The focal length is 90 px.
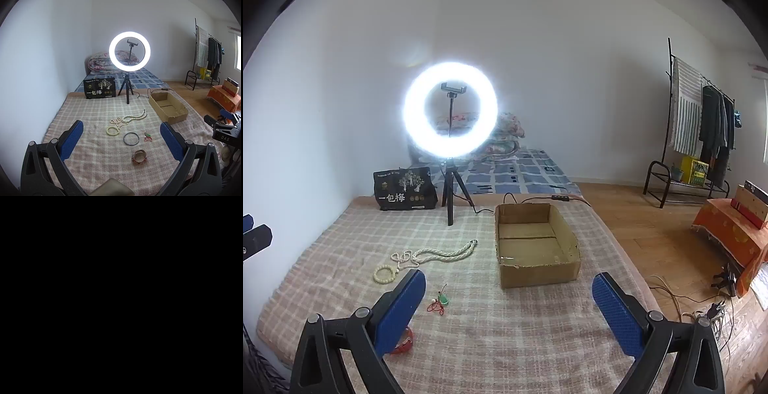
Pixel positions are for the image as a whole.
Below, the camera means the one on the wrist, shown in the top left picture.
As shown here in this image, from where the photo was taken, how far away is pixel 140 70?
1.565 m

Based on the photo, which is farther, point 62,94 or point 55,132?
point 62,94

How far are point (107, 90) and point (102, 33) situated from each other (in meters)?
1.356

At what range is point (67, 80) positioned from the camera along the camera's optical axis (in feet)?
2.289

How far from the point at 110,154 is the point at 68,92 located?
2.084 ft

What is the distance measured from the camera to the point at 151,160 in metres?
0.277

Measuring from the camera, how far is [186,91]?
1548 millimetres

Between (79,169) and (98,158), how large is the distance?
93 mm

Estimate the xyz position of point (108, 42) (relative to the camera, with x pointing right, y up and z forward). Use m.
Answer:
(-0.221, 0.982, 1.532)

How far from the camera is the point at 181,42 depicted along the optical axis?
156.2cm

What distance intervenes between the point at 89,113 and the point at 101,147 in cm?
23.9

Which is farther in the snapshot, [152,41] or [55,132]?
[152,41]

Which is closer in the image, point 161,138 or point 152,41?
point 161,138

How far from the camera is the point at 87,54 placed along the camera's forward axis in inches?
51.83

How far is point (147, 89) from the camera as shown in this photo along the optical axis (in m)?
0.823

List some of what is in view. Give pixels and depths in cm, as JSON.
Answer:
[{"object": "rolled floral quilt", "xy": [99, 63], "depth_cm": 123.5}, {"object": "small black tripod", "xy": [127, 87], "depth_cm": 63.1}, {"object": "blue patterned sheet", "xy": [141, 78], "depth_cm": 114.5}]

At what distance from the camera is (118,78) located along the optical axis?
113.6 centimetres

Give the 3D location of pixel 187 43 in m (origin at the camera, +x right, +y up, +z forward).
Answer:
(1.644, 1.259, 1.568)
